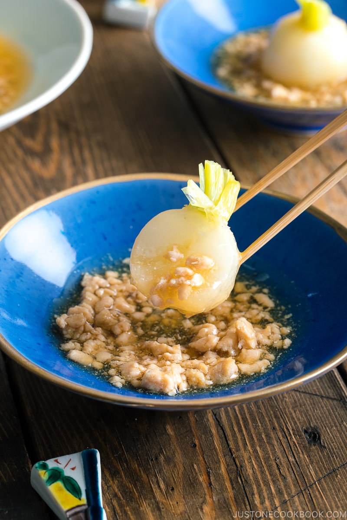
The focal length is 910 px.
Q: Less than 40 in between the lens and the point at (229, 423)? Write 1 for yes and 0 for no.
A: 1
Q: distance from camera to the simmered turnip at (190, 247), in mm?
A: Depth: 374 mm.
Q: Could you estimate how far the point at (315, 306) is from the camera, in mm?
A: The camera is 398 mm from the point at (315, 306).
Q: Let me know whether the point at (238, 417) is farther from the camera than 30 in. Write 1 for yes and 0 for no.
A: 0
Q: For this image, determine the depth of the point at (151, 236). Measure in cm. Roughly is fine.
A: 38 cm, roughly.
